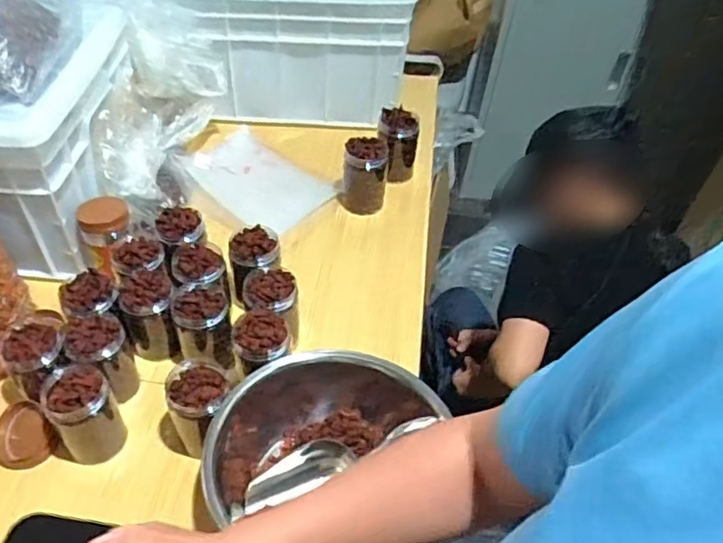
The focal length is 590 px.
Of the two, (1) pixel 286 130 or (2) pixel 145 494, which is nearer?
(2) pixel 145 494

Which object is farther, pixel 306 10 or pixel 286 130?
pixel 286 130

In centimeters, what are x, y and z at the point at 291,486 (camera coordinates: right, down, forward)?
(-8.5, 26.0, 69.8)

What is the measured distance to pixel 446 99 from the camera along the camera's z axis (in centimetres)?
208.8

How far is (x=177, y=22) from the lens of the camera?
44.14 inches

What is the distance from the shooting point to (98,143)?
3.098ft

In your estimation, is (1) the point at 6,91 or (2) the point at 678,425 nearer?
(2) the point at 678,425

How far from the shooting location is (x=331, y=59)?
4.127 feet

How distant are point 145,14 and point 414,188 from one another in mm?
590

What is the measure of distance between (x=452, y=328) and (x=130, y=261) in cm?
82.4

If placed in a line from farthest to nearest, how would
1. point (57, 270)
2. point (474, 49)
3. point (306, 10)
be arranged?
point (474, 49)
point (306, 10)
point (57, 270)

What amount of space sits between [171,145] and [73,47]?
11.15 inches

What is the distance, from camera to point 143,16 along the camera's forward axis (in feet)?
3.59

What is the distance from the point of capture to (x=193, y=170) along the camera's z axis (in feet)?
3.88

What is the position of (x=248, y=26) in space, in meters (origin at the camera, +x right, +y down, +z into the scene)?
(-0.225, -0.477, 1.179)

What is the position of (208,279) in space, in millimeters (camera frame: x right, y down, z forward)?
(-222, 11, 843)

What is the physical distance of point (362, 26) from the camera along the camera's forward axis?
1.18 meters

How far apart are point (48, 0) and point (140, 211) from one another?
0.35m

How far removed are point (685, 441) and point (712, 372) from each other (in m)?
0.03

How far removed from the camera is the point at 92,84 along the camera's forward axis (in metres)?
0.93

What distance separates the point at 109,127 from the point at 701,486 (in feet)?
3.23

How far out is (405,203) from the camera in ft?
3.73

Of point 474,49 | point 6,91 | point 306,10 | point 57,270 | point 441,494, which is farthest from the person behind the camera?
point 474,49
